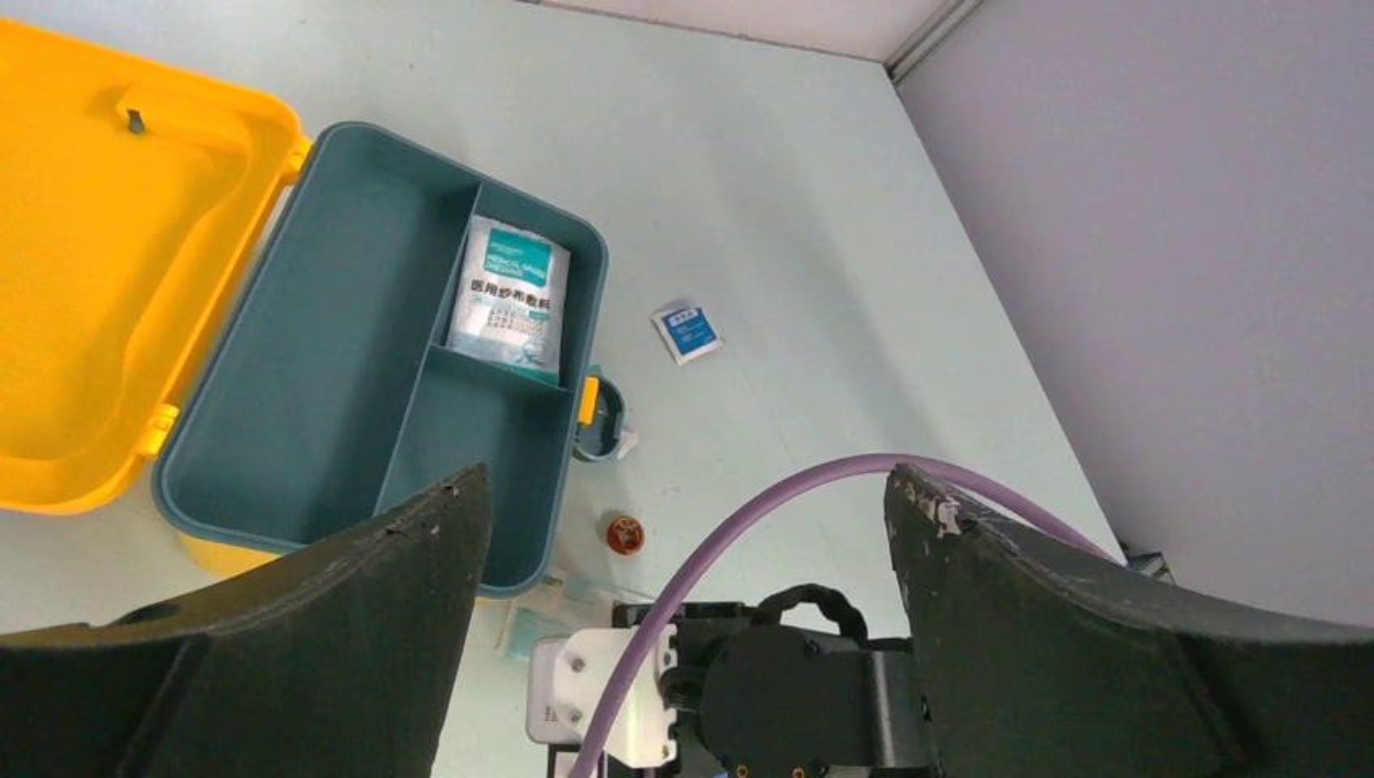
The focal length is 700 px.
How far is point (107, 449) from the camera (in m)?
0.267
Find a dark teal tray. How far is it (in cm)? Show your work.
Location: (341, 412)
Edges: (231, 321), (580, 392)
Apparent size = √((580 - 231)² + (392 - 321)²) = 356 px
True size ≈ 15.5 cm
Distance from the camera = focal length × true size / apparent size = 700 × 15.5 / 356 = 30.5 cm
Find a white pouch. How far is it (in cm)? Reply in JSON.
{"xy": [512, 282], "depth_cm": 38.6}
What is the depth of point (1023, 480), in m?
0.760
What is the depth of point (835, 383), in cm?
65.8
